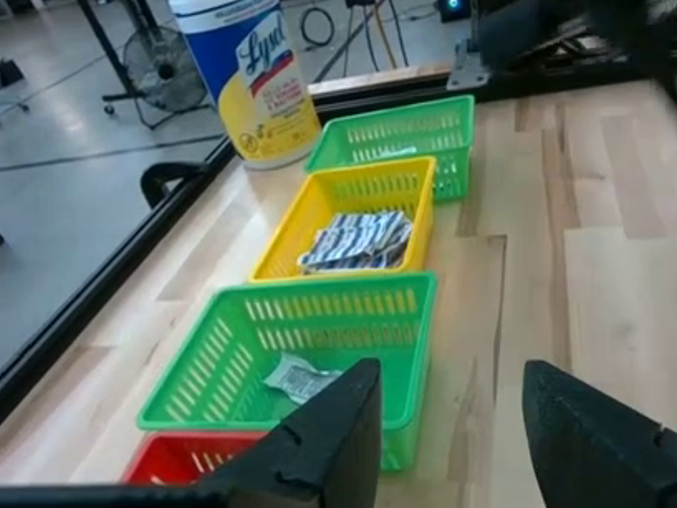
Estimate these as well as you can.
> depth from camera for the single packet at pixel [305, 379]
Use meters.
0.351
> Do we move right or left to line up with the single packet at pixel [305, 379]?
left
